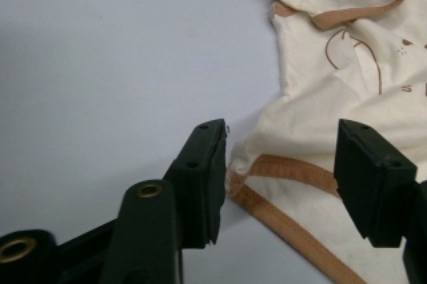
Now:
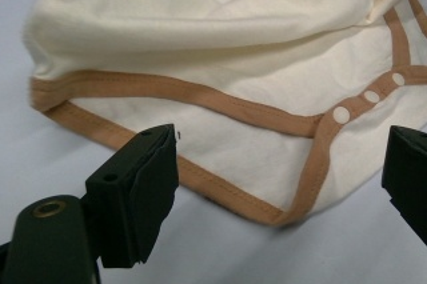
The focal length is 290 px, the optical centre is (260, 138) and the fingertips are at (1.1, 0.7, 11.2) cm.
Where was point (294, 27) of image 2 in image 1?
out of view
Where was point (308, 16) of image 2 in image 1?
out of view
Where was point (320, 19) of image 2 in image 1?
out of view
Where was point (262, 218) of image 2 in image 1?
out of view
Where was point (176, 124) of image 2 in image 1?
[319, 213]
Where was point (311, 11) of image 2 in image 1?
out of view
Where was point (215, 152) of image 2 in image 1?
[349, 245]
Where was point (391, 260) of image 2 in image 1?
out of view
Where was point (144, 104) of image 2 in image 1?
[292, 187]
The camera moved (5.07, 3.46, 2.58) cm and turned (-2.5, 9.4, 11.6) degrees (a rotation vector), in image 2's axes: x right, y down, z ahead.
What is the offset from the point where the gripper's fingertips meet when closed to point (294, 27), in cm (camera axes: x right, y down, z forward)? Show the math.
In image 1: out of view, so can't triangulate
Depth ≈ 17.5 cm
Right of the camera = (x − centre x) × depth / focal length = (294 − 260) × 17.5 / 290 = 2.1 cm
Down from the camera = (y − centre y) × depth / focal length = (27 − 138) × 17.5 / 290 = -6.7 cm
From the fingertips = (right, down, depth) − fingertips = (2.1, -6.7, 17.5) − (1.1, 0.7, 11.2) = (1.0, -7.4, 6.3) cm
Would closing now pinch that exact spot? no
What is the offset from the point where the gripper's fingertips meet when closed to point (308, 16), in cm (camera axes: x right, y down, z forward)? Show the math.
In image 1: out of view, so can't triangulate
Depth ≈ 18.0 cm
Right of the camera = (x − centre x) × depth / focal length = (308 − 260) × 18.0 / 290 = 3.0 cm
Down from the camera = (y − centre y) × depth / focal length = (16 − 138) × 18.0 / 290 = -7.6 cm
From the fingertips = (right, down, depth) − fingertips = (3.0, -7.6, 18.0) − (1.1, 0.7, 11.2) = (1.9, -8.3, 6.8) cm
Would closing now pinch that exact spot? no
